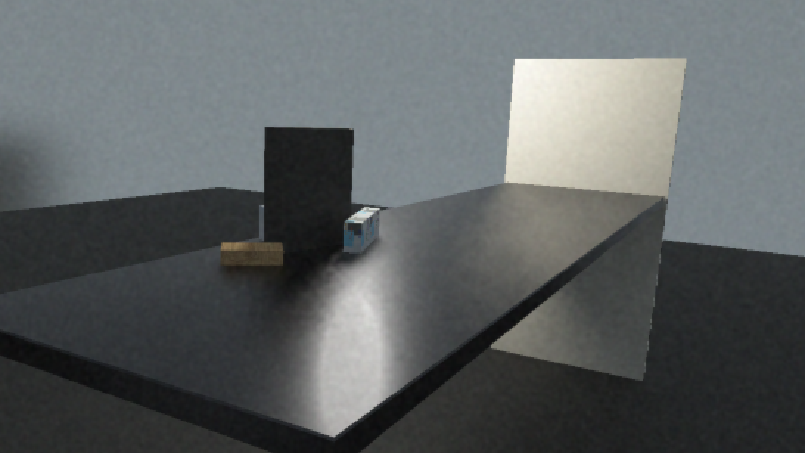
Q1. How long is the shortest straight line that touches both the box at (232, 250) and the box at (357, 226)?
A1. 11 cm

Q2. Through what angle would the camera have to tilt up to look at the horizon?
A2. 10 deg

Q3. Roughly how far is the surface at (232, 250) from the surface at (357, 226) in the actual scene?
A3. 22 cm

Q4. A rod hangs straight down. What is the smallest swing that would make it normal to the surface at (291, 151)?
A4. 90 deg

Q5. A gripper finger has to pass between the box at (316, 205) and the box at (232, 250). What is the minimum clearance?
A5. 2 cm

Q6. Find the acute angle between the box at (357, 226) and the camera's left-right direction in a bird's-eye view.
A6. 83 deg

